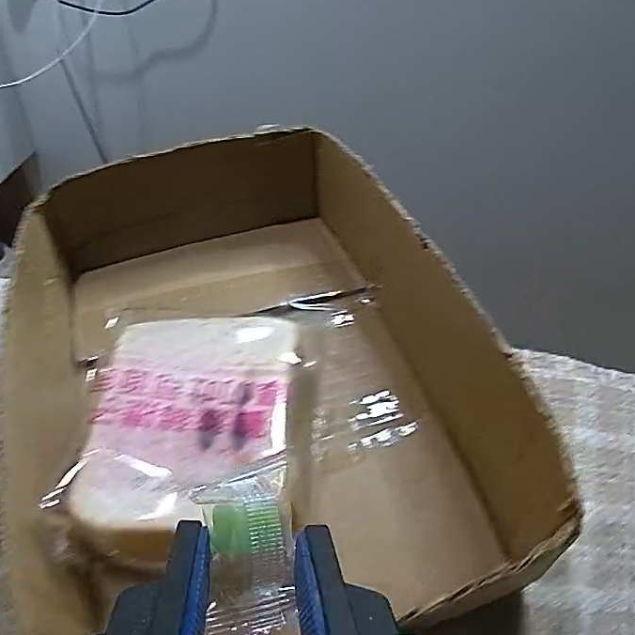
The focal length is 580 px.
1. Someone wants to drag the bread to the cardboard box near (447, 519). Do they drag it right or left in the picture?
right
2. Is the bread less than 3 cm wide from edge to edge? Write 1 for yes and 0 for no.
0
